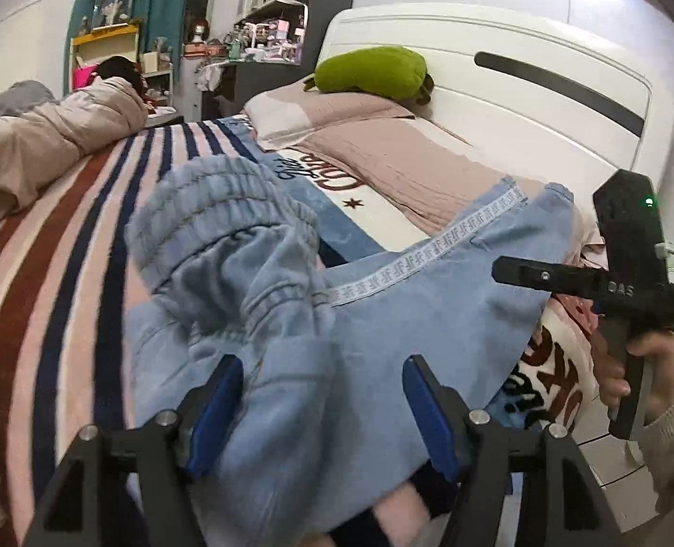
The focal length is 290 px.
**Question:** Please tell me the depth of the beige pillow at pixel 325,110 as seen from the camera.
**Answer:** 73.8 centimetres

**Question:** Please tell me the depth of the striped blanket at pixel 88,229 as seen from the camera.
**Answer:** 33.8 centimetres

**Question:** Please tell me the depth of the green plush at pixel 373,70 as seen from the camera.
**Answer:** 71.8 centimetres

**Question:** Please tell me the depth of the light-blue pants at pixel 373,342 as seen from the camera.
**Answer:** 24.3 centimetres

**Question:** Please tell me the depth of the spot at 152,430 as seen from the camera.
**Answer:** 5.9 centimetres

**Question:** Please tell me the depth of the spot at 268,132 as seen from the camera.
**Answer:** 72.0 centimetres

